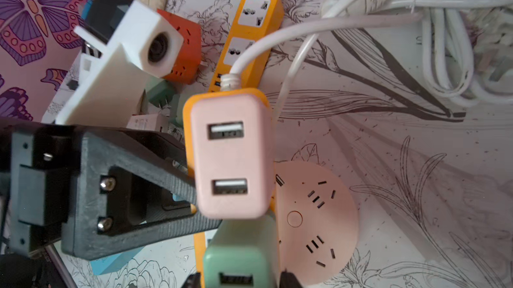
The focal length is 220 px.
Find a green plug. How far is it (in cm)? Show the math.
Pixel: (241, 262)
Edges: (205, 286), (276, 286)
Apparent size = 276 - 205 = 71 px
Real size ~ 2.6 cm
Depth = focal length * real size / apparent size = 220 * 2.6 / 71 = 8.1 cm
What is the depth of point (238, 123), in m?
0.074
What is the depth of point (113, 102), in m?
0.139
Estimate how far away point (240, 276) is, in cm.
8.1
